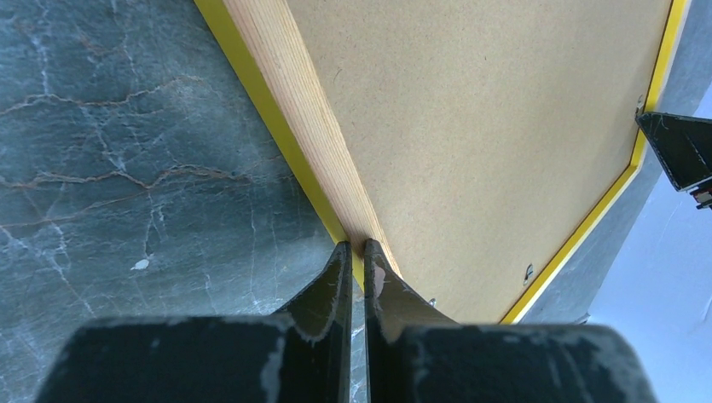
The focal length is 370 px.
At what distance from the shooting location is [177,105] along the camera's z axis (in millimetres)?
102

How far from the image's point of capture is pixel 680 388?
1.911ft

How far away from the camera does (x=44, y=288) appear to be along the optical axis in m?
0.099

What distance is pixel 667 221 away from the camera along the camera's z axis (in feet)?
1.968

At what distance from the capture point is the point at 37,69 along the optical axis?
0.267 ft

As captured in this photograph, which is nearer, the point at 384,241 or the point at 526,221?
the point at 384,241

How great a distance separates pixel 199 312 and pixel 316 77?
92mm

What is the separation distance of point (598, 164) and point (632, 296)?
0.437 m

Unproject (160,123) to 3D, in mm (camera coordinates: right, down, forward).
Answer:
(-53, -21, 101)

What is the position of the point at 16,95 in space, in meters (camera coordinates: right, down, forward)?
(-0.074, -0.023, 0.081)

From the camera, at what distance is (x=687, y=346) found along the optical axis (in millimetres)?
578

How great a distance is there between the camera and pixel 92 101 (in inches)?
3.53

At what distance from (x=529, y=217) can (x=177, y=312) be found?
0.251 meters

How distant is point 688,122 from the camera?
0.305m

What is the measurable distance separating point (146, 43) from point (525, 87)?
0.610 ft

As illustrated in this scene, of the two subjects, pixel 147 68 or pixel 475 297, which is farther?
pixel 475 297

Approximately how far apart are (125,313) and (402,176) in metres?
0.117

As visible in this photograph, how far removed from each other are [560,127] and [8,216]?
28.5 centimetres

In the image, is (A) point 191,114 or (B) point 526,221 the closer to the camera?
(A) point 191,114

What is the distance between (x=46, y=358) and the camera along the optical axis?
106 mm

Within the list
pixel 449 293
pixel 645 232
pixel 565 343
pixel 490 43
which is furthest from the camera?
pixel 645 232

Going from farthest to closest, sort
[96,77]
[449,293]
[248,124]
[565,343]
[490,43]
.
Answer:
[449,293], [490,43], [248,124], [96,77], [565,343]

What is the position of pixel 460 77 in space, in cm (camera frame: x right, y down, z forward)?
(4.7, -5.6, 16.5)
